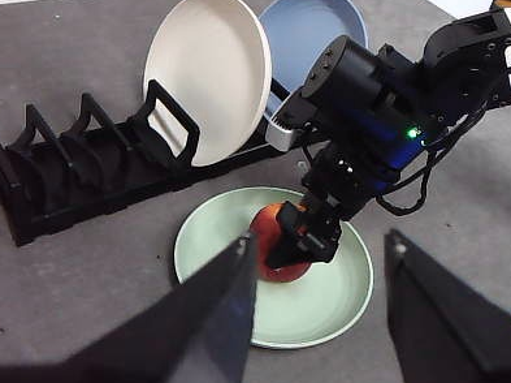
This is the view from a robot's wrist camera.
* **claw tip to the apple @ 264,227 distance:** 44.8 cm
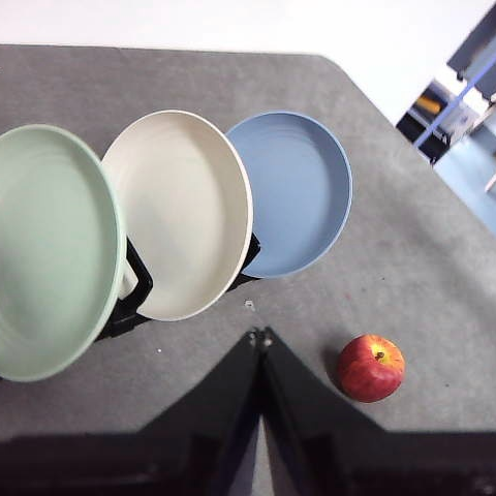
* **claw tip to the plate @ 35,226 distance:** 34.1 cm
